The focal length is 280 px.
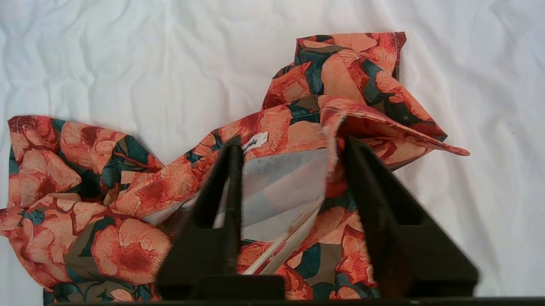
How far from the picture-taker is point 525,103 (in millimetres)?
288

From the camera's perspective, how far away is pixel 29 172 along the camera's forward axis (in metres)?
0.354

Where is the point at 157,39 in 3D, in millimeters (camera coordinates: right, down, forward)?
(-145, -144, 337)

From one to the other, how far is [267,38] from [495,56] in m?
0.250

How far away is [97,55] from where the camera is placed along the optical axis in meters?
0.346

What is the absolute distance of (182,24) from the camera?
1.095ft

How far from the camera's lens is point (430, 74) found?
0.981 ft

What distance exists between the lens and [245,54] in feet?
1.072

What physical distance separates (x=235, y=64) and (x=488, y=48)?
0.280 metres

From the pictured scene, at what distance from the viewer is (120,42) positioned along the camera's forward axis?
13.41 inches

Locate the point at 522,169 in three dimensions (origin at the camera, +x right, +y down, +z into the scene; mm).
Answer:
(264, 14, 288)

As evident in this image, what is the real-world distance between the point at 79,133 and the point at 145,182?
0.115 m

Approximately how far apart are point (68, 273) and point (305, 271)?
271 mm

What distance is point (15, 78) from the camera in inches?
14.32

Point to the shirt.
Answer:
(127,191)
